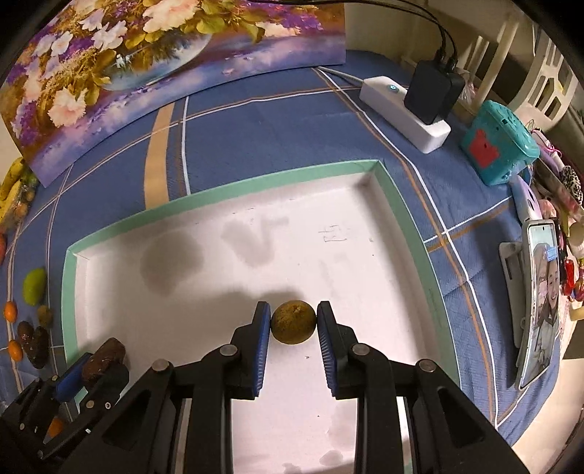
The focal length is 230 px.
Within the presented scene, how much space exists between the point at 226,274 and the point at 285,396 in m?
0.09

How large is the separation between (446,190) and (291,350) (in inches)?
7.83

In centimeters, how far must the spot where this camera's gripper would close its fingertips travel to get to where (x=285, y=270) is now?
3.3

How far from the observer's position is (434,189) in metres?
0.17

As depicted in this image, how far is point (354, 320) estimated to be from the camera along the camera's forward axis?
0.458ft

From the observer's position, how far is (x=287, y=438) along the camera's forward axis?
0.367 feet

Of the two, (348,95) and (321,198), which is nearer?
(321,198)

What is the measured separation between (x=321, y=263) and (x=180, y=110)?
263mm

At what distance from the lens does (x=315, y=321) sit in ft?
0.39

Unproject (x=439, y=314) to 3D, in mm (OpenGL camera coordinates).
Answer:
(96, -41, -118)

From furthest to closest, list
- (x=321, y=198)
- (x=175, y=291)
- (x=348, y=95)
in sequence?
(x=348, y=95), (x=321, y=198), (x=175, y=291)

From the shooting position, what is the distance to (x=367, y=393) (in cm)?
5.4

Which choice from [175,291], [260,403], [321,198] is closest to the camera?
[260,403]

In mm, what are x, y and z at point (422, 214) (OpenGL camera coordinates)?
(112, 30, -165)

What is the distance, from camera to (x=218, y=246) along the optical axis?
159mm

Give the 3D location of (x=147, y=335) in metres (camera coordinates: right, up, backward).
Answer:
(-0.109, -0.065, -0.136)

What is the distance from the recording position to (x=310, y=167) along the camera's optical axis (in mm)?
147

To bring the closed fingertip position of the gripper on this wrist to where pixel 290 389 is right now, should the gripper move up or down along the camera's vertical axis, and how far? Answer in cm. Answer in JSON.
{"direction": "down", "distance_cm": 5.3}

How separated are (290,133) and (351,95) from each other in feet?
0.39

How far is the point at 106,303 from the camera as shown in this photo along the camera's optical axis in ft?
0.47

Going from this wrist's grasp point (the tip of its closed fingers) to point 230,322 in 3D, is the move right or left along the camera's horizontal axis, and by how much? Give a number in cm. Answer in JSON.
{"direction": "left", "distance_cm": 4.1}

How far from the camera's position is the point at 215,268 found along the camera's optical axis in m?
0.15

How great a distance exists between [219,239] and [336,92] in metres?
0.23

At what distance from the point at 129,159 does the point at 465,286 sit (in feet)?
1.20

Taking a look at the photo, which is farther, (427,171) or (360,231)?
(427,171)

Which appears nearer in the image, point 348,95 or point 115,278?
point 115,278

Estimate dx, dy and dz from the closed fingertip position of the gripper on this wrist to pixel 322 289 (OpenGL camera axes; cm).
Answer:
(2.0, 1.0, -1.8)
